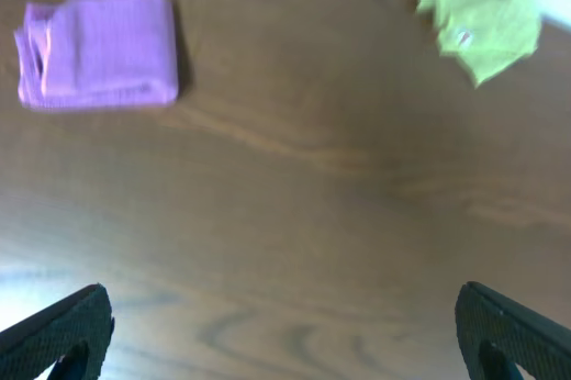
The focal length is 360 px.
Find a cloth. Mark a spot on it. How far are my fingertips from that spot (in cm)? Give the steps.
Where the fingertips would meet: pixel (277, 311), depth: about 9.5 cm
Cloth: pixel (97, 41), depth: about 35.5 cm
Ahead = object depth - fingertip depth = 35.5 - 9.5 = 26.0 cm
Right of the fingertips: about -18.1 cm
Down from the fingertips: about -17.4 cm
Total distance = sqrt(ahead^2 + right^2 + down^2) = sqrt(26.0^2 + (-18.1)^2 + (-17.4)^2) = 36.1 cm
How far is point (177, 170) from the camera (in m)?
0.40
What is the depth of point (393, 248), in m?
0.44
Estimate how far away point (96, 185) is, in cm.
37.4
